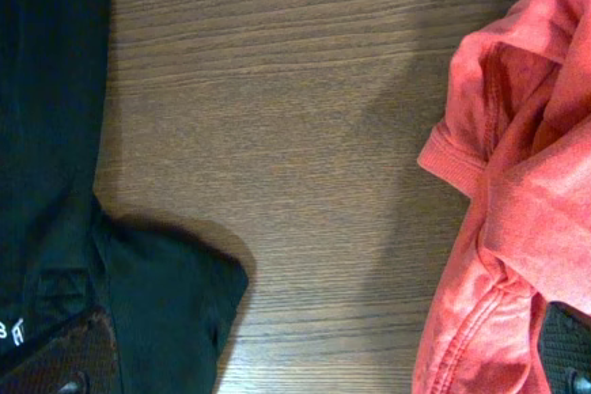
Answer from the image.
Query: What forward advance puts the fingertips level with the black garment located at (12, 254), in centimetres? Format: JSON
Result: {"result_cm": 16.6}
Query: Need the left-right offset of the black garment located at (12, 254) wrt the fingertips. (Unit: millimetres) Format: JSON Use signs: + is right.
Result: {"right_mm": -211}
